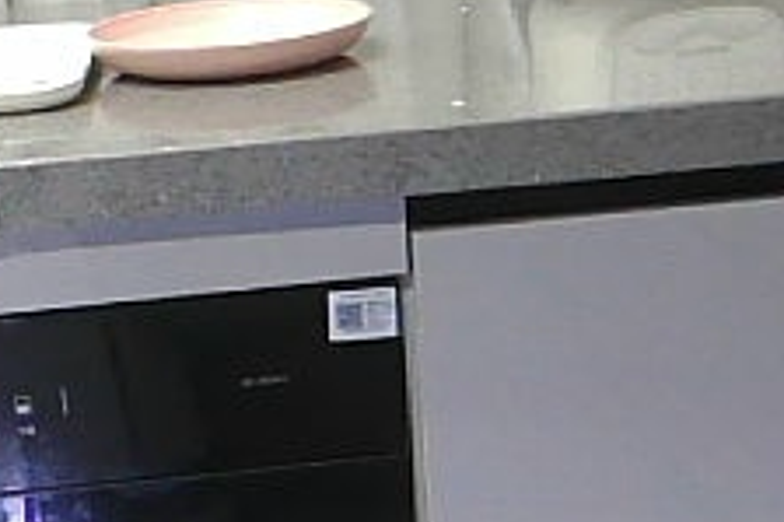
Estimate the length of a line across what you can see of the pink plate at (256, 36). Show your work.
Real span ≈ 17.4 cm
Opposite edges: (96, 46), (361, 30)
Span in the image = sqrt((361 - 96)^2 + (46 - 30)^2) = 265 px
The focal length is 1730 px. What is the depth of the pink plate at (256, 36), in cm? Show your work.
Depth = focal length * real span / span in the image = 1730 * 17.4 / 265 = 113.6 cm
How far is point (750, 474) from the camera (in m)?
1.039
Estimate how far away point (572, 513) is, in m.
1.040
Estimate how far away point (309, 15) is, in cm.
123.1
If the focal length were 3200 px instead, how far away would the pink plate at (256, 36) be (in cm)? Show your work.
Depth = focal length * real span / span in the image = 3200 * 17.4 / 265 = 210.1 cm
